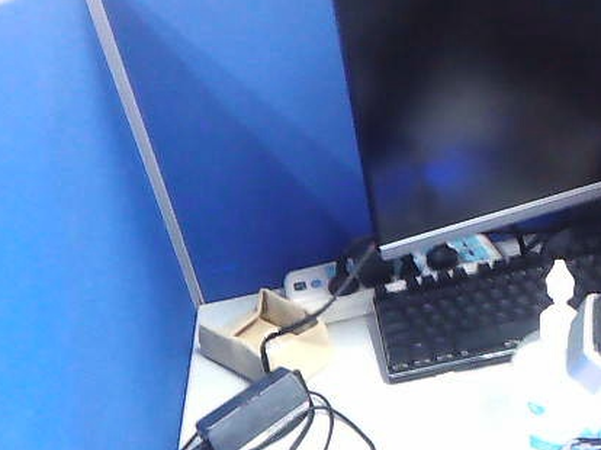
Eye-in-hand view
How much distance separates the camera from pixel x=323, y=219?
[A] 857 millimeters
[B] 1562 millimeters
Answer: A
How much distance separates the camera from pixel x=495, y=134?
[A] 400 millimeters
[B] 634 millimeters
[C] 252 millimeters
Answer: B
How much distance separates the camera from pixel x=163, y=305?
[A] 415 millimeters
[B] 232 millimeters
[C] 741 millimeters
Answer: C
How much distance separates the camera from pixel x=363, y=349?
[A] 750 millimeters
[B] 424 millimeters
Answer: A
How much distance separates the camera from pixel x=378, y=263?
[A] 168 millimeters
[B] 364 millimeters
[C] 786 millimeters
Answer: C
